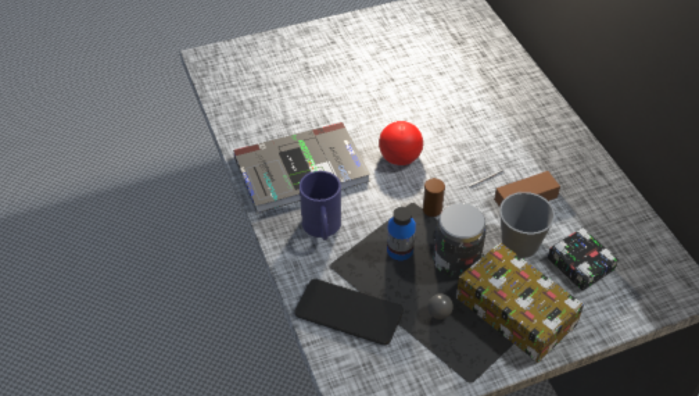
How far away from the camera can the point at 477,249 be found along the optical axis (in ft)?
4.584

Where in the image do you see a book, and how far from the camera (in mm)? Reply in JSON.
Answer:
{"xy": [296, 157], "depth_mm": 1605}

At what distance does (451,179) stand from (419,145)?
8.7 centimetres

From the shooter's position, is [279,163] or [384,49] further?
[384,49]

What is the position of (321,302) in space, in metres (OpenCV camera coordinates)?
(-0.045, 0.165, 1.406)

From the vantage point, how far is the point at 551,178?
5.090 feet

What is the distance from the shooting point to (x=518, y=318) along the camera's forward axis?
132.2 cm

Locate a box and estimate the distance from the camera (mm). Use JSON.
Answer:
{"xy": [583, 259], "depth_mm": 1434}

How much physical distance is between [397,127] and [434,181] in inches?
5.38

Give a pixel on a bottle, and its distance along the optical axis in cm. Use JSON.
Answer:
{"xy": [401, 234], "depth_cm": 142.1}

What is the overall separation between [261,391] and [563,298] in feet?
3.648

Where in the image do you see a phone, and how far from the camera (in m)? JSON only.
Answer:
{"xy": [350, 311], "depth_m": 1.393}

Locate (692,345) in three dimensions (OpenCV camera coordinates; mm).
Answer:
(627, 269, 1585)

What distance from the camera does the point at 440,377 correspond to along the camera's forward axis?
4.345 feet

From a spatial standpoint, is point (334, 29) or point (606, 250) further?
point (334, 29)

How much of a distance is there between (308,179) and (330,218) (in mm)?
75

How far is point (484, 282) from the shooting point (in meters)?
1.367

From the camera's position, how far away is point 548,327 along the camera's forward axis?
1311 mm

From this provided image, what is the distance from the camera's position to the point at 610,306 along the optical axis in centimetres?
140.8

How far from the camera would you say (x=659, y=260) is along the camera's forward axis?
1.469m
